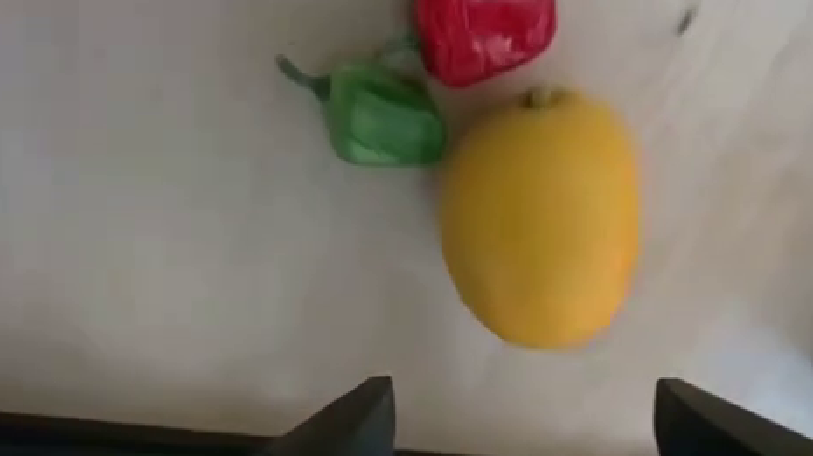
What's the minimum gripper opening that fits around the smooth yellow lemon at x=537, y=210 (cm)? Around 5.1 cm across.
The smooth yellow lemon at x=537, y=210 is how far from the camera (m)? I'd say 0.136 m.
